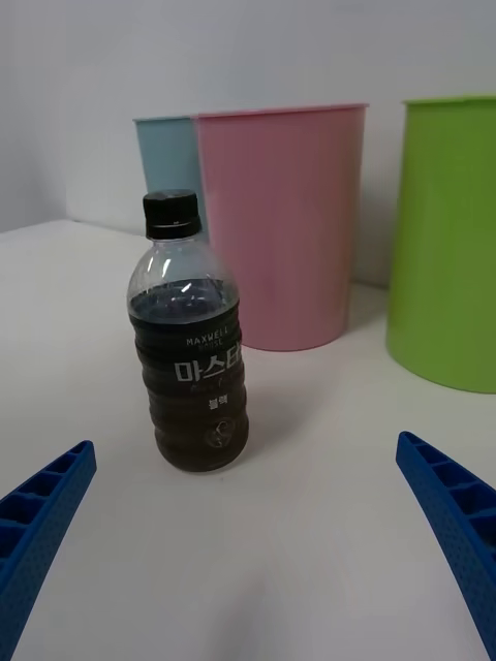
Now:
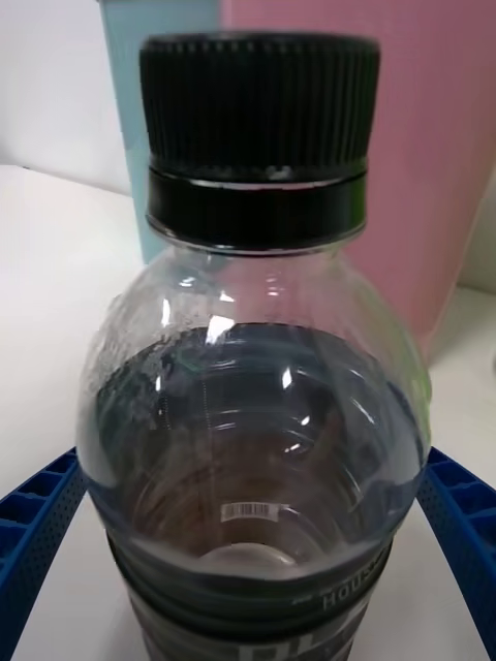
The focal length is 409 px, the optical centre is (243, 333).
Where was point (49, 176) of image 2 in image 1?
[95, 226]
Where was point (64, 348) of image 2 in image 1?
[111, 331]
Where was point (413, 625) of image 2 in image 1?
[288, 439]
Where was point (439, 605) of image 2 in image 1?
[304, 433]
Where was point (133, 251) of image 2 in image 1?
hidden
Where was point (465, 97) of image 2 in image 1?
[312, 178]
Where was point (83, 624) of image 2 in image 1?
[124, 439]
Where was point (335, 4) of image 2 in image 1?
[240, 143]
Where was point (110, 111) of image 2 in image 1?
[141, 177]
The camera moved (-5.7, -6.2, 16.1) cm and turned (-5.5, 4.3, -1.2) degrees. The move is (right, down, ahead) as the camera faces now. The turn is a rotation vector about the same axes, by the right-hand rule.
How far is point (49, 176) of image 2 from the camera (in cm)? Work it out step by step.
Same point in image 1: (95, 226)
Lens distortion: small
Without the rotation = (95, 226) rotated by (5.5, -4.3, 1.2) degrees = (57, 175)
Parallax in x = 57 - 49 = 8 px, too small to triangulate
Depth ~ 73.9 cm
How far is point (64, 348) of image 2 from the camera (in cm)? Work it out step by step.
Same point in image 1: (111, 331)
Lens distortion: small
Without the rotation = (111, 331) rotated by (5.5, -4.3, 1.2) degrees = (76, 288)
Parallax in y = 288 - 348 = -60 px
Pixels from centre = 288 - 333 = -45 px
Depth = (focal length * move down - pixels from centre * move ahead) / parallax = (409 * (-6.2) - (-45) * 16.1) / (-60) = (-2535.8 - (-724.5)) / (-60) = -1811.3 / (-60) = 30.2 cm
